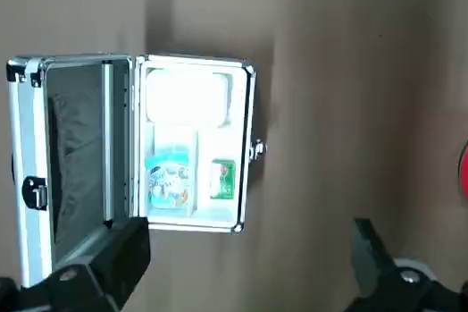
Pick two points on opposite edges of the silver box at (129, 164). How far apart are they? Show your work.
Real size ≈ 27.2 cm
Edge pixels: (14, 172), (249, 157)
Size in the image = √((249 − 14)² + (172 − 157)²) = 235 px
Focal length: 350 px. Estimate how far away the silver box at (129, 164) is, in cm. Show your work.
Distance from the camera = focal length × real size / size in the image = 350 × 27.2 / 235 = 40.5 cm
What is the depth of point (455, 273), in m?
0.695
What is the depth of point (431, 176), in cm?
65.0
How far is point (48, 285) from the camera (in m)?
0.093
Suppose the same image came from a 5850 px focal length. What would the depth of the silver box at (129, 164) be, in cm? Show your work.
Distance from the camera = focal length × real size / size in the image = 5850 × 27.2 / 235 = 677.1 cm
